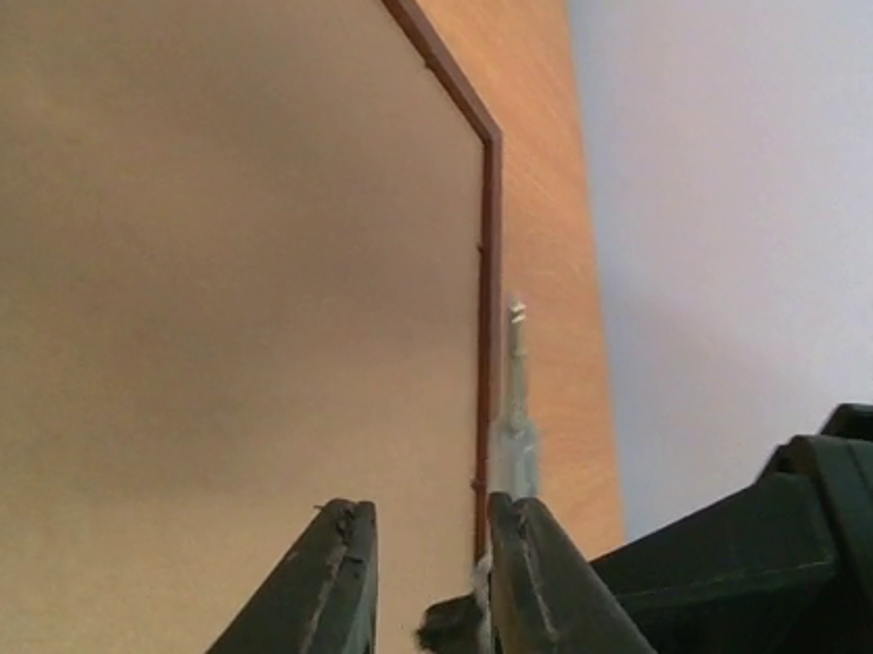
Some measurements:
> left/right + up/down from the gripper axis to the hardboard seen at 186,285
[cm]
Left by 7.5 centimetres / down by 4.2 centimetres
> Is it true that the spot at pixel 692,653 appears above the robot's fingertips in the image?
No
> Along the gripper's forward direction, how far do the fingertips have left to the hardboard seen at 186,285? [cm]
About 14.2 centimetres
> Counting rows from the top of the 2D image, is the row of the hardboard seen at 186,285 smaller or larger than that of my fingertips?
Smaller
